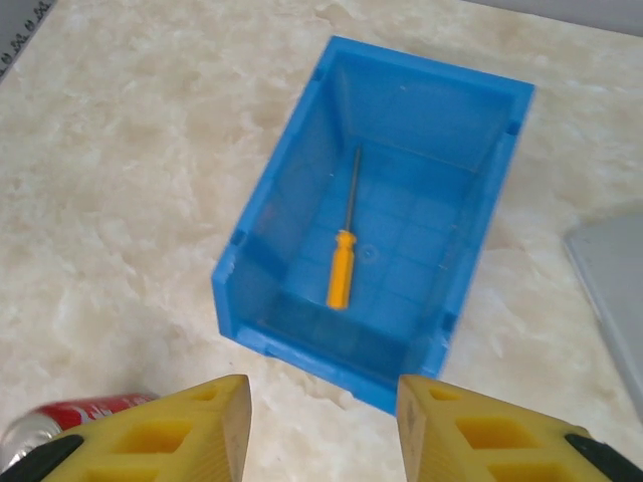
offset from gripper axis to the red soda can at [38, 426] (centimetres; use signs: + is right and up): [-17.6, -13.5]
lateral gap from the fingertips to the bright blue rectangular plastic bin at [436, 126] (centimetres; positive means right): 9.6
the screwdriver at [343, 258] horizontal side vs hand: right
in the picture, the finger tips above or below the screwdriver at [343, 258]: below
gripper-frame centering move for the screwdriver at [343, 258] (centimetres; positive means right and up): [1.9, -8.8]
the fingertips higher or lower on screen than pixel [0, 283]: lower
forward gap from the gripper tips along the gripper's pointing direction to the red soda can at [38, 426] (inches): 4.0
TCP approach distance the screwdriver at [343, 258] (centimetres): 23.6
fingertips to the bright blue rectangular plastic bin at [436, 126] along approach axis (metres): 0.269
